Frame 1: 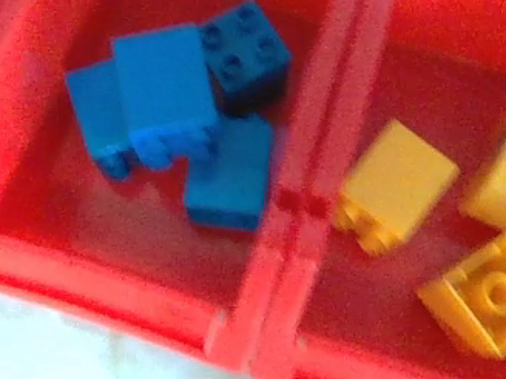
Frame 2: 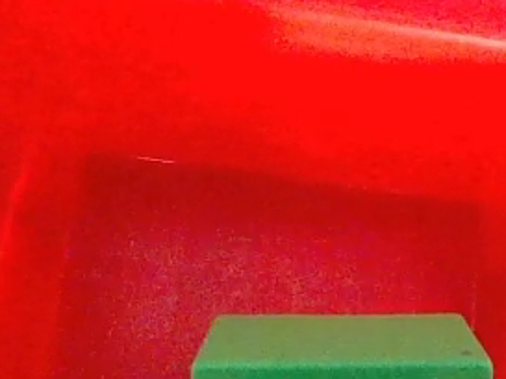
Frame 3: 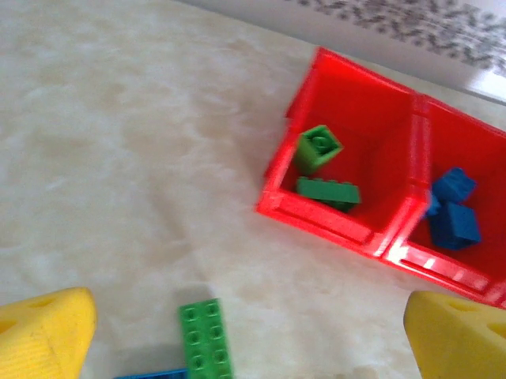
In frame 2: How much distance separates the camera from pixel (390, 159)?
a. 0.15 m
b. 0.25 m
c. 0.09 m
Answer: a
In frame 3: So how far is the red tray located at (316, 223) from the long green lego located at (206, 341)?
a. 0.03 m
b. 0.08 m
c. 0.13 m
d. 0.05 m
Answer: c
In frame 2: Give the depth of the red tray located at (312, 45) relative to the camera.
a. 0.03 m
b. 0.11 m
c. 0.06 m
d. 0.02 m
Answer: b
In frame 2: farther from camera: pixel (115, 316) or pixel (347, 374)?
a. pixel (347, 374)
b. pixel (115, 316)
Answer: b
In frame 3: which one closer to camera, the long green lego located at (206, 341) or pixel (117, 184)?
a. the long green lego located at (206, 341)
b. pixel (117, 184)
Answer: a
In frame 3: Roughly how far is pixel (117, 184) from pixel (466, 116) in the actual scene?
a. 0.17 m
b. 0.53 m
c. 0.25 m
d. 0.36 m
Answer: d
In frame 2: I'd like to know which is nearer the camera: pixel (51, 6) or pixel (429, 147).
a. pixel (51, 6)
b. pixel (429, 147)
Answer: a
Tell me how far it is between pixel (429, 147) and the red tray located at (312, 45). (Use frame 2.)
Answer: 0.04 m
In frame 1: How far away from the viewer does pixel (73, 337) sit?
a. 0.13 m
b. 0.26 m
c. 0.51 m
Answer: b
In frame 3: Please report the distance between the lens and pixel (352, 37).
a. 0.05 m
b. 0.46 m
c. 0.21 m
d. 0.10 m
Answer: b
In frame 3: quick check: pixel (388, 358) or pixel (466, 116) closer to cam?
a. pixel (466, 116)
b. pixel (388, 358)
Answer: b
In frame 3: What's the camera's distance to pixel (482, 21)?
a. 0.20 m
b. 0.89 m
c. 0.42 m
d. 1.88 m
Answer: c
